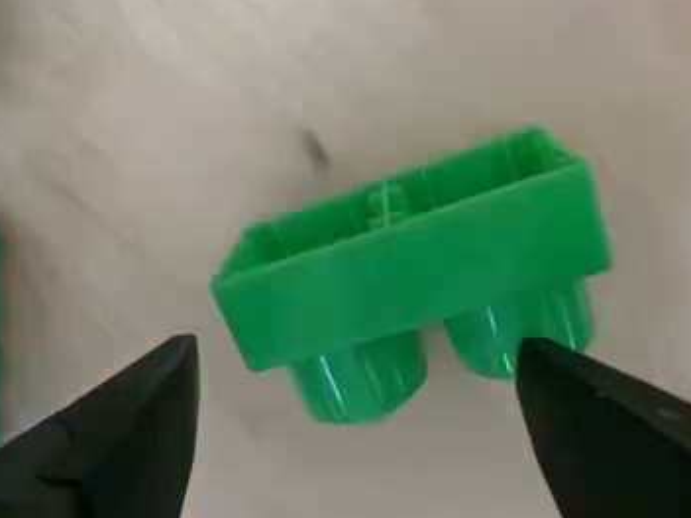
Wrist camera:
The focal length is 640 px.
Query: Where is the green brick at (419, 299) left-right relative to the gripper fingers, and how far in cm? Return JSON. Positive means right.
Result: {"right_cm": 0.8}
